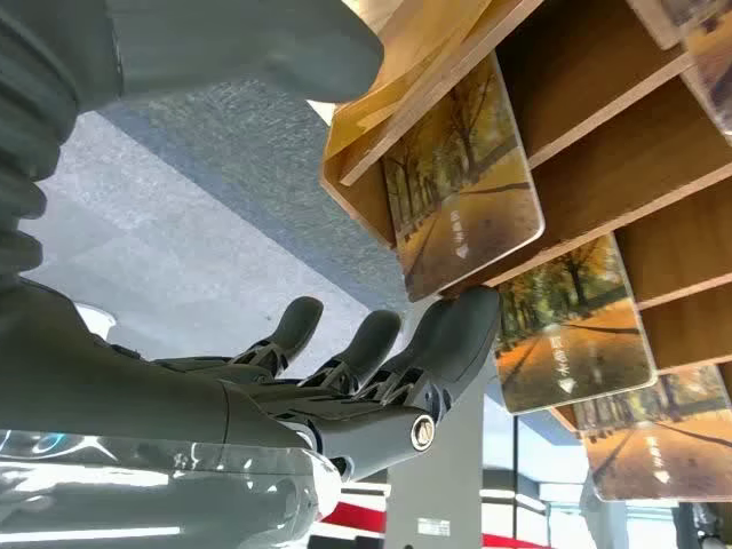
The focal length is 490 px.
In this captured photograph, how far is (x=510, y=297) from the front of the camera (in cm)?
15.4

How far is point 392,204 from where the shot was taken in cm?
14.8

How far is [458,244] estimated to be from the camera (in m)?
0.125

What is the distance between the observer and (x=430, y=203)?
0.133 metres

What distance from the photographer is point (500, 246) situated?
0.113 meters

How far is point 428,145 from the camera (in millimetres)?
135

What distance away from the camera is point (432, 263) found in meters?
0.133

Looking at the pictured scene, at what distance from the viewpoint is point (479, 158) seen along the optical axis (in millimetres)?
119
